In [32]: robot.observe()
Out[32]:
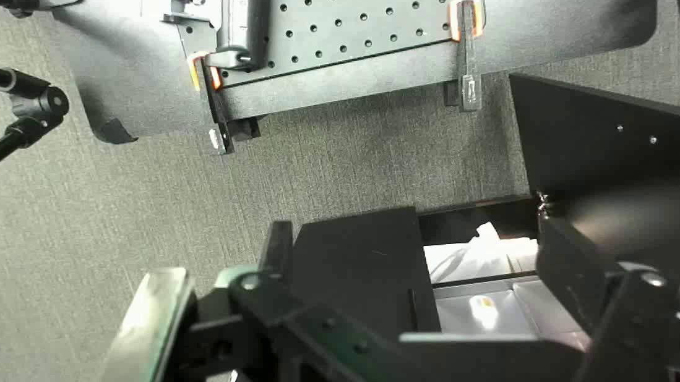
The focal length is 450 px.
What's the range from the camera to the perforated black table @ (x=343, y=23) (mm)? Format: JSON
{"value_mm": 465}
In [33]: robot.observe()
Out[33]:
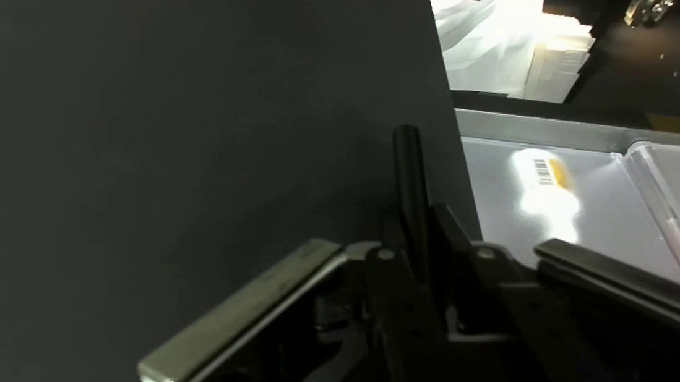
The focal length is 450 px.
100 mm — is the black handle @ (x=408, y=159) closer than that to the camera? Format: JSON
{"value": false}
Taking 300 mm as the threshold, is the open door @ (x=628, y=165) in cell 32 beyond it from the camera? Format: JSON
{"value": true}
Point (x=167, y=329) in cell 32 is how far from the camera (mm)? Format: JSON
{"value_mm": 97}
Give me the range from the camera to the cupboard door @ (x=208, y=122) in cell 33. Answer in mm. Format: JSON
{"value_mm": 211}
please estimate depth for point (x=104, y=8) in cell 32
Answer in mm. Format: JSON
{"value_mm": 491}
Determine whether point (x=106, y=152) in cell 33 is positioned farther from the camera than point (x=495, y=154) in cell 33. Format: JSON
{"value": false}
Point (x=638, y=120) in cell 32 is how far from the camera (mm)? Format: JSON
{"value_mm": 543}
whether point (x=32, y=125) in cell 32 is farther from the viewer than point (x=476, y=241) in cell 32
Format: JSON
{"value": false}
